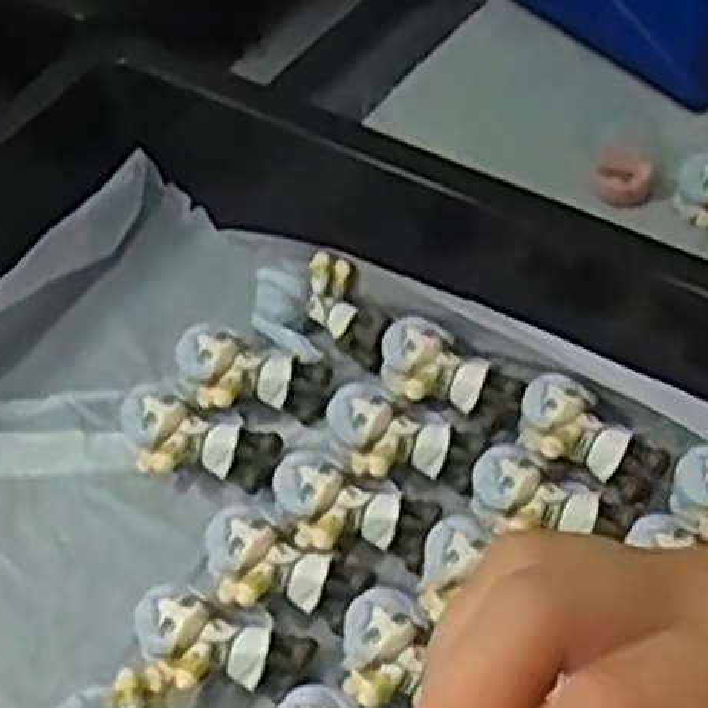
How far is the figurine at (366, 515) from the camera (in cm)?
43.9
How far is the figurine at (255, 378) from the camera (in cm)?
48.5
